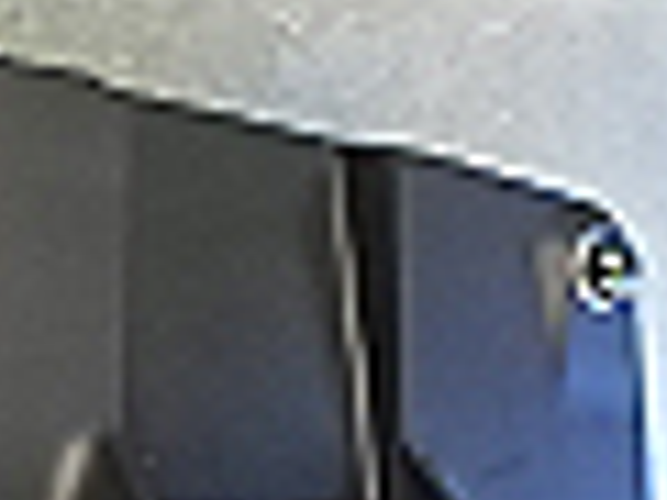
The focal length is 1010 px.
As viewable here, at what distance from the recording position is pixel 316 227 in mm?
670

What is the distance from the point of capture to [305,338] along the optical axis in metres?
0.640

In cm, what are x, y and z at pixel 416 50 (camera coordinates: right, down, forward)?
(7.9, -20.6, 109.1)

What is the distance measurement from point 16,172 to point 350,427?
27.5cm

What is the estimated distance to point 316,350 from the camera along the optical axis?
0.644 meters

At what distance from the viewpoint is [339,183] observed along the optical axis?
688mm

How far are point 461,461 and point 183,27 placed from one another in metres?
0.460

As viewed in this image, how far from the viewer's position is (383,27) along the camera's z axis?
3.484 ft

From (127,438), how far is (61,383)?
4.4 cm

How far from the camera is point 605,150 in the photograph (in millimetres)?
1278

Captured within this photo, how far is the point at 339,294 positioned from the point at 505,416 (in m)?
0.132

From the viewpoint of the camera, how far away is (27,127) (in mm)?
494

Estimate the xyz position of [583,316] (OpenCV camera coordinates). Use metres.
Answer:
(0.164, 0.046, 0.750)

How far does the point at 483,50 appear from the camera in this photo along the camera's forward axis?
1.154 metres

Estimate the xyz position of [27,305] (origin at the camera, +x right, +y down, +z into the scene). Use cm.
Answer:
(-14.8, 2.7, 47.7)

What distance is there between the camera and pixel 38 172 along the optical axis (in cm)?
49.4

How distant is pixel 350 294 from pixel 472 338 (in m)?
0.082
